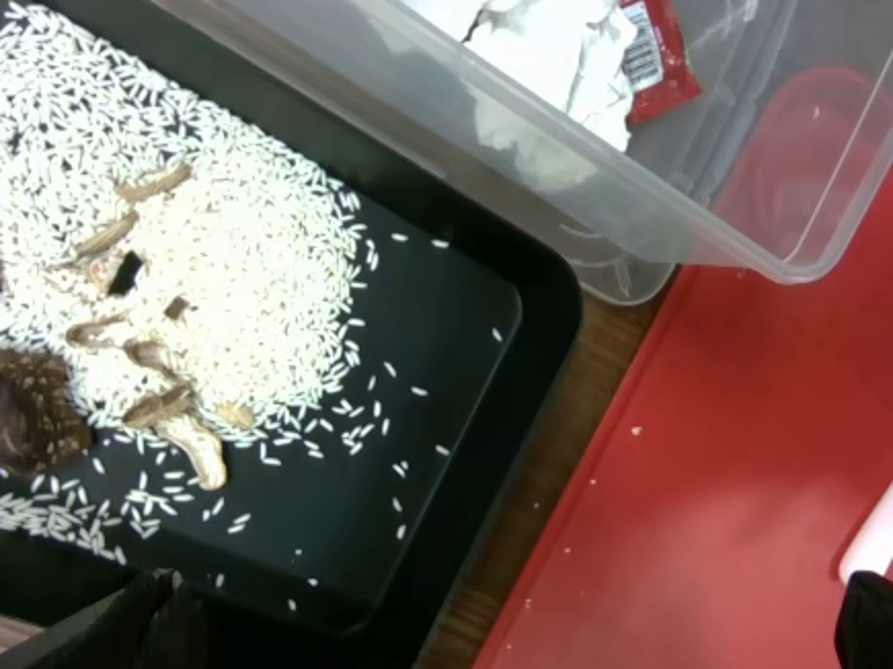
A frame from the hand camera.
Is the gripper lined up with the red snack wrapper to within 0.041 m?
Nope

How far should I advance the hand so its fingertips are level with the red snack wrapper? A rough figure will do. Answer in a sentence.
In the gripper's forward direction, the gap from the tips to the red snack wrapper measures 0.24 m.

